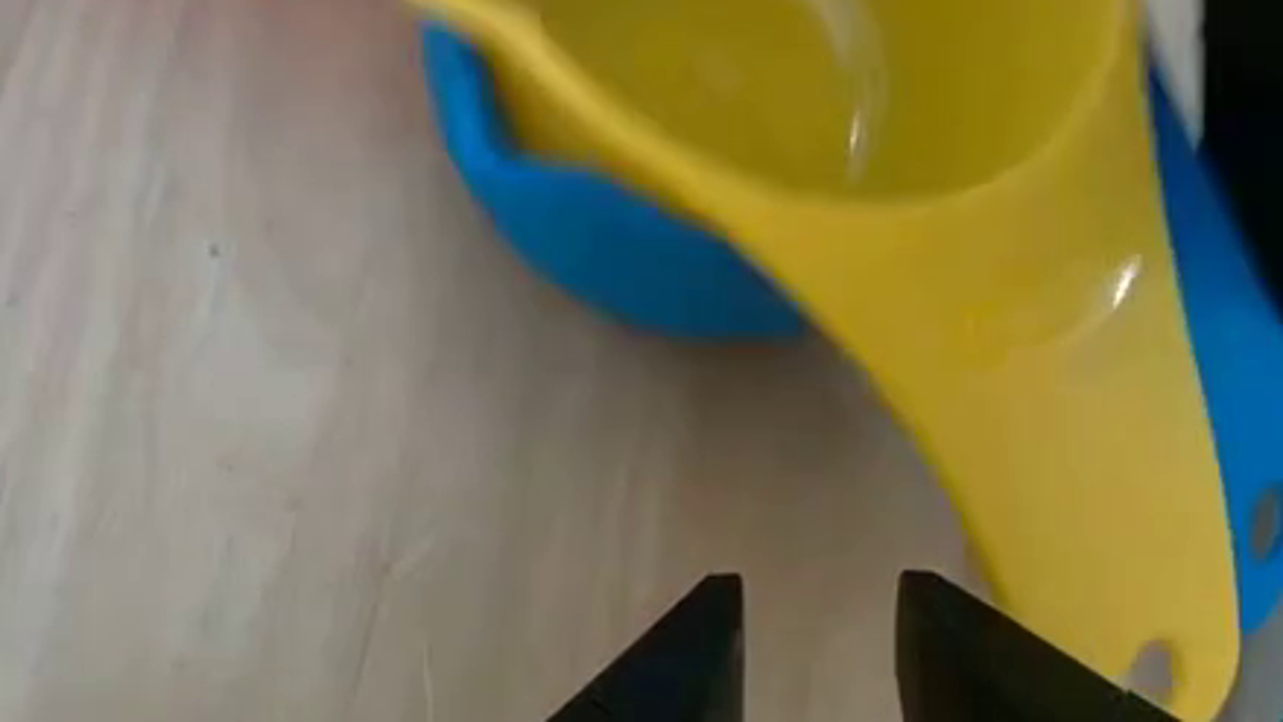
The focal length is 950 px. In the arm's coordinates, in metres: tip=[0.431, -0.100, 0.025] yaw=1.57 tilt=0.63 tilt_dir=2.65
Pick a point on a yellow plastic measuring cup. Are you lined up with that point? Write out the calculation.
Yellow plastic measuring cup: at (878, 130)
Spot straight below the gripper: (752, 631)
Offset right in the picture ≈ 0.007 m
Offset up in the picture ≈ 0.062 m
Picture right, in the arm's axes = (cos(yaw), sin(yaw)) = (cos(1.57), sin(1.57)) = (0.001, 1.000)
Picture up, in the arm's axes = (-sin(yaw), cos(yaw)) = (-1.000, 0.001)
Move = offset right * picture right + offset up * picture up = 0.007 * (0.001, 1.000) + 0.062 * (-1.000, 0.001) = (-0.062, 0.007) m
Target = tip + move = (0.431, -0.100) + (-0.062, 0.007) = (0.369, -0.093) m
Distance to move = sqrt((-0.062)^2 + 0.007^2) = 0.062 m
Lined up (within 0.02 m)? 0.062 >= 0.02, so no
